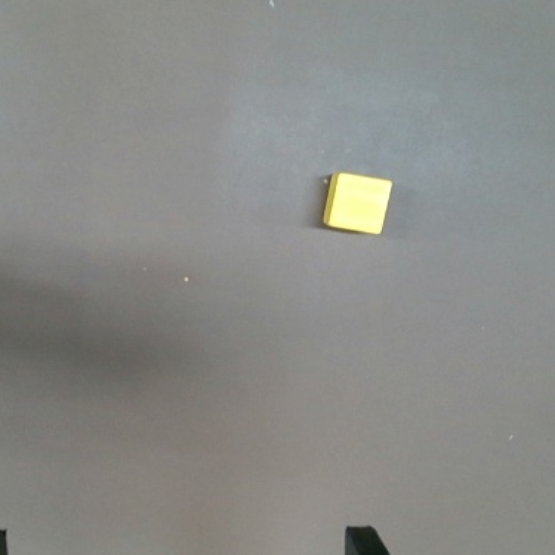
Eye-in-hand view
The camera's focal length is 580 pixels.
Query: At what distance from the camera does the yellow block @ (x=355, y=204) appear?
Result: 53.6 cm
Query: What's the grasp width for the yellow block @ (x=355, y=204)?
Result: 5.8 cm
